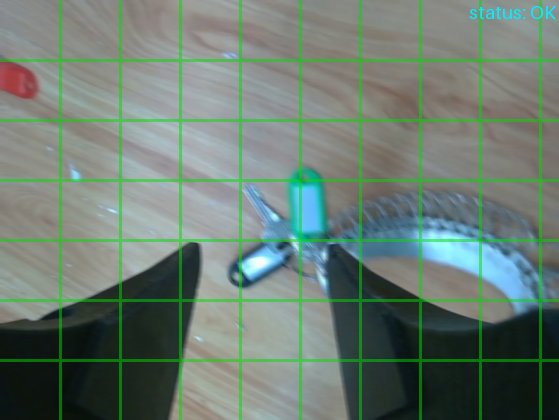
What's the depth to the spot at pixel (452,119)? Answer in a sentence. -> The camera is 18.6cm from the spot at pixel (452,119).
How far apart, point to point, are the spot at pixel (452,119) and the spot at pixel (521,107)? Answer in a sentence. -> I get 3.3cm.
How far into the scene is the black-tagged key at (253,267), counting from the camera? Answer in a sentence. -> Its depth is about 23.9cm.
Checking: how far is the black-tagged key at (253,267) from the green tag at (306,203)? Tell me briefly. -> Roughly 6.0cm.
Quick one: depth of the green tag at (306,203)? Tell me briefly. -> Approximately 21.9cm.
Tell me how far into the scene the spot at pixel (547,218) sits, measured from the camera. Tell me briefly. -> Roughly 18.7cm.
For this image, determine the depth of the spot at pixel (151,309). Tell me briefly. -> Roughly 9.2cm.
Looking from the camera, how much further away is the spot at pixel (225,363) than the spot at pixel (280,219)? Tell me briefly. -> 5.2cm more distance.
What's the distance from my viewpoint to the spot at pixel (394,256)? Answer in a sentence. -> The depth is 21.7cm.
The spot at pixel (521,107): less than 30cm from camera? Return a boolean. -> true
